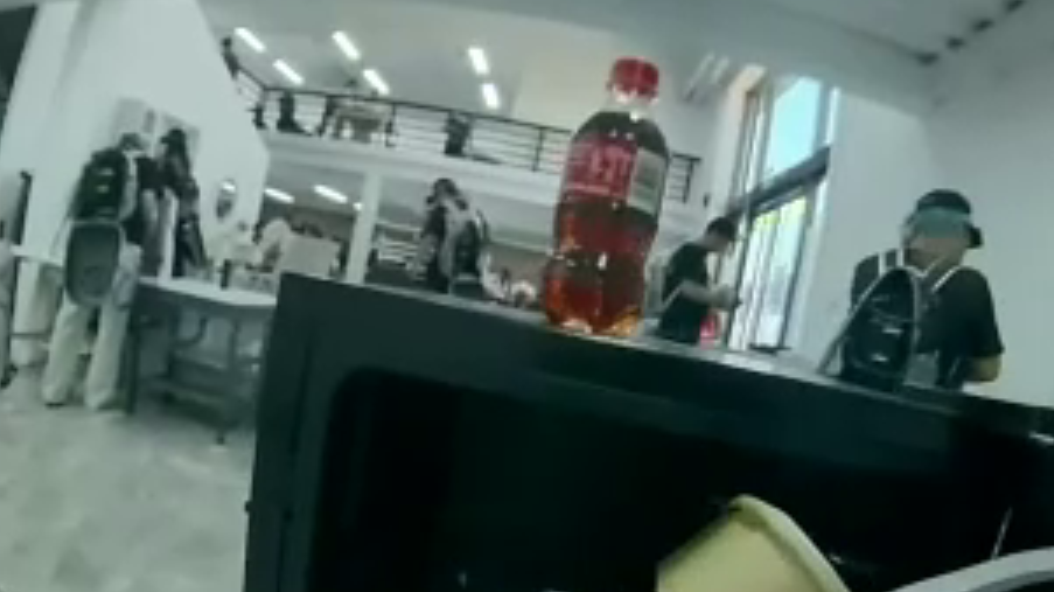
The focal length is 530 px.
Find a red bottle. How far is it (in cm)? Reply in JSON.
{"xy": [604, 197], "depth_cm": 27.3}
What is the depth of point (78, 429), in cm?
222.9
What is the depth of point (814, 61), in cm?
241.5
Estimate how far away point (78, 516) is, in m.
1.566
